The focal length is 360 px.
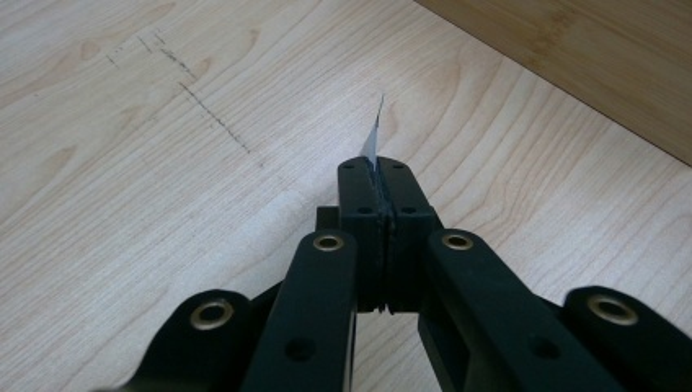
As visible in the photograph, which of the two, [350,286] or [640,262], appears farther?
[640,262]

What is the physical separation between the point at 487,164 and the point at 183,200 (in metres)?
0.14

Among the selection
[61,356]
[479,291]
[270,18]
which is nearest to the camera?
[479,291]

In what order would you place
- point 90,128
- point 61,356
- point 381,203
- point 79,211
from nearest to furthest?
point 381,203 < point 61,356 < point 79,211 < point 90,128

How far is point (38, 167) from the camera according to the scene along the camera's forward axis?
171mm

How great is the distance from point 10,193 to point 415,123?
7.69 inches

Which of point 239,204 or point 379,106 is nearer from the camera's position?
point 239,204

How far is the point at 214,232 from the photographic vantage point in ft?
0.51

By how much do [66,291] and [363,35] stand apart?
19.2 cm

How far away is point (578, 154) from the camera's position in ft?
0.55

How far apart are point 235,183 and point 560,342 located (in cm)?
14.4

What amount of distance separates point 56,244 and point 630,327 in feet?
0.65

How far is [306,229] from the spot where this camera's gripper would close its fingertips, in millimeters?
55

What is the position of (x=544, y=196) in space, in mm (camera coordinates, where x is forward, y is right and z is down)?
(158, 89, 0)

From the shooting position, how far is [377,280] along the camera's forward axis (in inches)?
3.31

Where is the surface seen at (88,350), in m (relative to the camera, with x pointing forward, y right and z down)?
(0.135, -0.099, 0.059)

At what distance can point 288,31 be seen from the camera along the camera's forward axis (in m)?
0.21

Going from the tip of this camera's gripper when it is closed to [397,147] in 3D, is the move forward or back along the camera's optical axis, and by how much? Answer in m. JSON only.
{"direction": "forward", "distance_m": 0.063}

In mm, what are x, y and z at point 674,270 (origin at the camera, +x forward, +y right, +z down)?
(143, 134, 30)

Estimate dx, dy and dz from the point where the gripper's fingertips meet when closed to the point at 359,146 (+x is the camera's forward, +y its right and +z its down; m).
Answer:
(0.064, 0.002, -0.020)

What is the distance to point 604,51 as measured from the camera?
157 millimetres

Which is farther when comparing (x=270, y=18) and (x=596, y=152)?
(x=270, y=18)

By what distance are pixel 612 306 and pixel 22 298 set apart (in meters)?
0.20

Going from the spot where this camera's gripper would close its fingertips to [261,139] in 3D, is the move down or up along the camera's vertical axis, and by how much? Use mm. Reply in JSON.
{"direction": "up", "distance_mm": 23}

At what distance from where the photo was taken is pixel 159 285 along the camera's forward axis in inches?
5.71

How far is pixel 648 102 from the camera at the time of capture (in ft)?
0.52

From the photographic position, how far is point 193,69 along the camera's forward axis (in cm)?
19.7
